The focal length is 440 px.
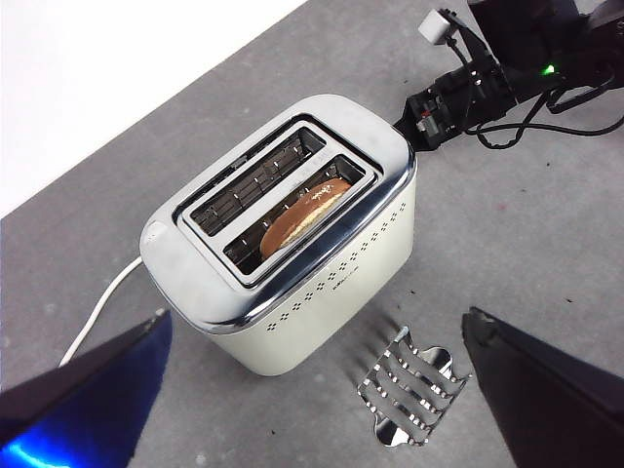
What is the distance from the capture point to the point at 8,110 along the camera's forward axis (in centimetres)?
59.5

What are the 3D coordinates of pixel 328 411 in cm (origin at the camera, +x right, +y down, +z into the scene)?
(0.9, 18.7, 46.8)

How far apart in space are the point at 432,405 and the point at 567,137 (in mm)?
389

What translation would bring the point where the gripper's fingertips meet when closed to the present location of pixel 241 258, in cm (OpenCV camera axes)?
(-6.5, -0.7, 23.7)

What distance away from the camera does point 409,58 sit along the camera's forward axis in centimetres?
70.4

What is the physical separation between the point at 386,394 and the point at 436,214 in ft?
0.752

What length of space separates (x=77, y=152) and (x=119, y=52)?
17.2 centimetres

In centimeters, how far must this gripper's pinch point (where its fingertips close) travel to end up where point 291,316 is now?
25.1

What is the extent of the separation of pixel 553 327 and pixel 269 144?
1.147 ft

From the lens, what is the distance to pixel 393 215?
39.8cm

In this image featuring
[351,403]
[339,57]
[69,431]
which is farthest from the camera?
[339,57]

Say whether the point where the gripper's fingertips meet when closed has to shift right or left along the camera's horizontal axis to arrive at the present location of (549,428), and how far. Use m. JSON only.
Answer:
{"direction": "right", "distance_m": 0.048}

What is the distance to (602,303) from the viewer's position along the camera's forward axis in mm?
472

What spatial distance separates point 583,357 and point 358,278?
0.801 ft

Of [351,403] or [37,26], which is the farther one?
[37,26]

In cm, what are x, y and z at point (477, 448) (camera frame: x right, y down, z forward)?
(15.1, 20.6, 42.7)

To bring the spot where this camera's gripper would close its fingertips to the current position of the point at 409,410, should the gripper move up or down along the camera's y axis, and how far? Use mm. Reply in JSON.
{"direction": "down", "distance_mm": 153}

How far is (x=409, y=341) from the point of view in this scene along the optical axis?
0.486 metres

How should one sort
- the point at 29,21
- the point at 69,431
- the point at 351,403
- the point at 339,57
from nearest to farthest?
1. the point at 69,431
2. the point at 351,403
3. the point at 29,21
4. the point at 339,57

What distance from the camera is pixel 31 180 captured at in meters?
0.679

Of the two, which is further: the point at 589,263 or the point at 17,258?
the point at 17,258

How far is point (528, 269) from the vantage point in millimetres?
504

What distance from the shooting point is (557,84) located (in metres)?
0.453

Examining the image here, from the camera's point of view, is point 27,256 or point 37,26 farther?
point 27,256

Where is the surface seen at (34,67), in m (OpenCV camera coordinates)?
(-0.376, -0.220, 0.585)

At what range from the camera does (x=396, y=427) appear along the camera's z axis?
1.470 ft

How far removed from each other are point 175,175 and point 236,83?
0.195 metres
